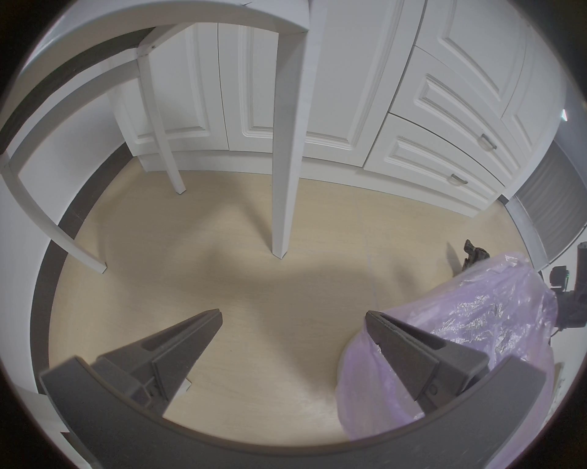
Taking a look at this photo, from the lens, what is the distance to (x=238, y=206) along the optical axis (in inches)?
16.33

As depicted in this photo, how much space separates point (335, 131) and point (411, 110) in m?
0.21

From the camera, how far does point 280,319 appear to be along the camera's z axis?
277 mm

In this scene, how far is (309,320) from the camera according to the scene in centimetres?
28.2

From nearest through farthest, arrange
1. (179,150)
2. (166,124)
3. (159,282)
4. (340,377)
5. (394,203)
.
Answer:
(340,377) → (159,282) → (166,124) → (179,150) → (394,203)

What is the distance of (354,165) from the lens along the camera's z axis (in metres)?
0.43

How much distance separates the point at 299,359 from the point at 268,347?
0.199 feet

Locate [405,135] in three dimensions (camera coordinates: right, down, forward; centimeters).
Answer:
(30.4, -27.1, 33.0)

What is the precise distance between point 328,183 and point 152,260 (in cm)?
55.5

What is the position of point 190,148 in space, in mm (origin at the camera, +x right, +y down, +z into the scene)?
(-317, -266, 395)

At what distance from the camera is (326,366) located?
0.772 ft

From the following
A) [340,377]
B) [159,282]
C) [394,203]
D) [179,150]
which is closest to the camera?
[340,377]

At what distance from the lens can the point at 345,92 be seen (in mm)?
270

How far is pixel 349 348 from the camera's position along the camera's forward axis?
239 mm

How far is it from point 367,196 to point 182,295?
0.59 metres

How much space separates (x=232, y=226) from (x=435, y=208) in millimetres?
787

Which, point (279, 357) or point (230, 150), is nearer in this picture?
point (279, 357)

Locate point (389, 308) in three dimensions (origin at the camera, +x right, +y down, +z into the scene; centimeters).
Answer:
(21.9, 16.6, 30.6)

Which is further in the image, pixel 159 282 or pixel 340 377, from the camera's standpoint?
pixel 159 282

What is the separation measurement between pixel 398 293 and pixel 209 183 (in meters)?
0.61

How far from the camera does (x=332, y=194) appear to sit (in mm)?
484

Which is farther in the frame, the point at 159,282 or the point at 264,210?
the point at 264,210

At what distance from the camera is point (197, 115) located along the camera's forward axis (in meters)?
0.31
